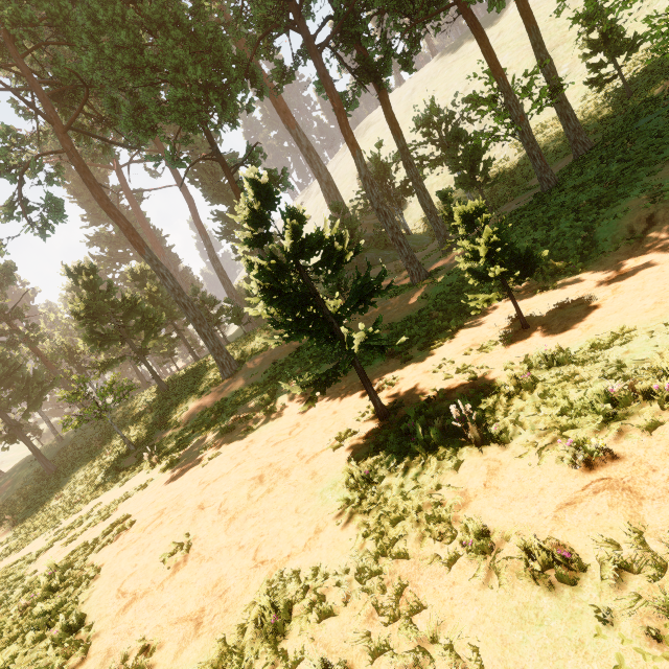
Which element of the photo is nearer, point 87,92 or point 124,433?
point 87,92

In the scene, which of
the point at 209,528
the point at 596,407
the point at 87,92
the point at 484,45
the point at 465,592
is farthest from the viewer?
the point at 87,92

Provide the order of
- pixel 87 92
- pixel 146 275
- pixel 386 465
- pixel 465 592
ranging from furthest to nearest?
1. pixel 146 275
2. pixel 87 92
3. pixel 386 465
4. pixel 465 592

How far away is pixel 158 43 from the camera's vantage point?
15.7 m

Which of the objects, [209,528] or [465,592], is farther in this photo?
[209,528]

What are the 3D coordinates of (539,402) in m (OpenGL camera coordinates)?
(3.47, -1.16, -5.65)

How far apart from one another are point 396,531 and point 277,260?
536cm

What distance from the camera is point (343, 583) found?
14.5ft

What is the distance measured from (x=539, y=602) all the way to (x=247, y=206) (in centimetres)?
744

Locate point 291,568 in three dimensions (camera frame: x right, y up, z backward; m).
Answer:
(-0.66, -3.56, -5.10)

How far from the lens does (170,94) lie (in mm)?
14859

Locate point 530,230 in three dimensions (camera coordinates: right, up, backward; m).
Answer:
(8.62, 4.57, -14.71)

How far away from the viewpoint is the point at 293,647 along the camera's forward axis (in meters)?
3.99

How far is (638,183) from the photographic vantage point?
12.1 m

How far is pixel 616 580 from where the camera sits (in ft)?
9.75

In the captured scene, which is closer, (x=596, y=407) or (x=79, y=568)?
(x=596, y=407)

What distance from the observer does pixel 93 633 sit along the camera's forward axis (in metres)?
5.66

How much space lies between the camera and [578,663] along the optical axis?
2654mm

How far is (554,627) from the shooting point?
9.59 ft

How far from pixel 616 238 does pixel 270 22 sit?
60.2ft

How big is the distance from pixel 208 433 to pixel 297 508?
374 inches

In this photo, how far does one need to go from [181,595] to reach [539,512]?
5840mm

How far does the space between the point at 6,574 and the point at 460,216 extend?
58.8 ft
